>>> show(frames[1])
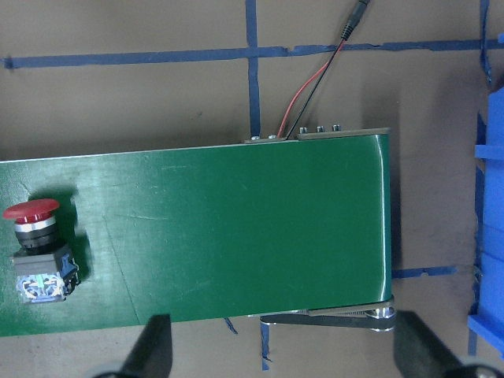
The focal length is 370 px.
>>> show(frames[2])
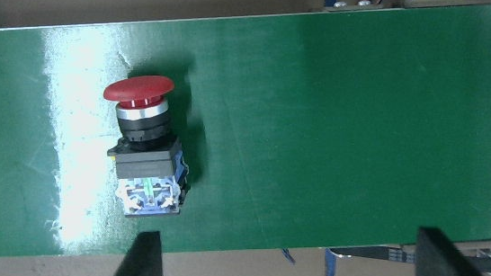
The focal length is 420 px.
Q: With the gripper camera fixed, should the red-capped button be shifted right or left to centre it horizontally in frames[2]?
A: right
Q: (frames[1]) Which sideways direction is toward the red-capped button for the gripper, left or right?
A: left
